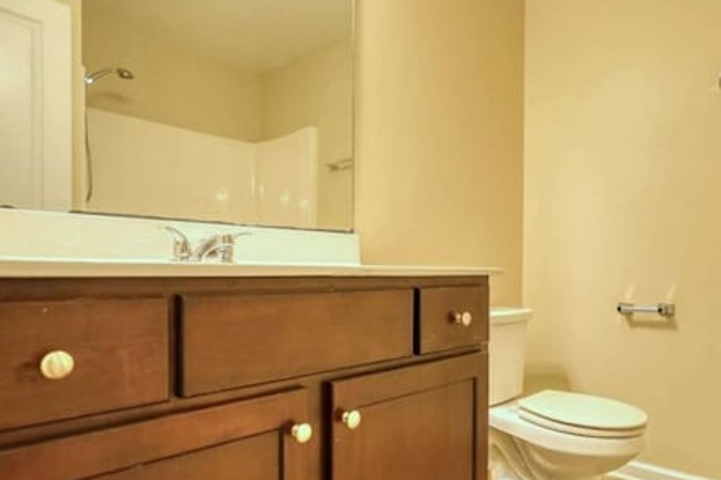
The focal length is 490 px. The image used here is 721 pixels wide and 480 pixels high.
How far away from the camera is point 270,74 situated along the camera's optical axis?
1.47 metres

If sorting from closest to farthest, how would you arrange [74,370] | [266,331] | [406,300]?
1. [74,370]
2. [266,331]
3. [406,300]

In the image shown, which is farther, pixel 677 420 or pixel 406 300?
pixel 677 420

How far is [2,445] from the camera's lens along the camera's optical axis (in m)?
0.57

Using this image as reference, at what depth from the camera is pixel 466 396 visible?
3.54 feet

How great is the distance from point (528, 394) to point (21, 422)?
1619 millimetres

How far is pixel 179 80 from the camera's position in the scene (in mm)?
1326

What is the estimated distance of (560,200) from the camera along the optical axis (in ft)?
6.98

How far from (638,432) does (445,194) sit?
1053 mm

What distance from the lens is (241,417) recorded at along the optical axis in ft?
2.41

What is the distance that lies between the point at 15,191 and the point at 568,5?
2192mm

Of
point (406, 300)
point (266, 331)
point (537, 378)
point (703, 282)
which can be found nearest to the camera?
point (266, 331)

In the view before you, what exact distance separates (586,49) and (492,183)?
2.34 ft

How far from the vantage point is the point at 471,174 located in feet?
6.56

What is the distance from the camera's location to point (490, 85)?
2.12 m

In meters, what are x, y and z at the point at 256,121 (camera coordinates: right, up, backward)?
(-0.29, 0.33, -1.43)

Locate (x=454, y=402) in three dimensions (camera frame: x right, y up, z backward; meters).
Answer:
(0.21, -0.37, -1.05)

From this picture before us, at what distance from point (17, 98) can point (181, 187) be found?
0.35 metres

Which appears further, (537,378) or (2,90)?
(537,378)

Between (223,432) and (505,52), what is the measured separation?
6.73 ft

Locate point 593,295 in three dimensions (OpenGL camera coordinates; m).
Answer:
(1.01, -0.24, -1.99)

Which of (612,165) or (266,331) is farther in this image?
(612,165)

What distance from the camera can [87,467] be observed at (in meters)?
0.61
